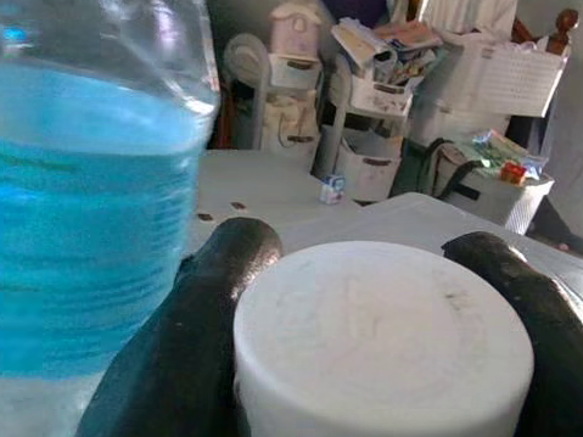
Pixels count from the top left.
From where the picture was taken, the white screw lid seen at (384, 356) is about 5.6 cm away.
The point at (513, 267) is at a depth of 7.5 cm.
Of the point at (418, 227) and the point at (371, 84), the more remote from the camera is the point at (371, 84).
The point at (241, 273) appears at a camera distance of 7.2 cm.
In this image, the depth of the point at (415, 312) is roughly 6.0 cm.
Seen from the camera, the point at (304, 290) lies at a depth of 6.3 cm.
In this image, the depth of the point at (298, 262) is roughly 6.9 cm.
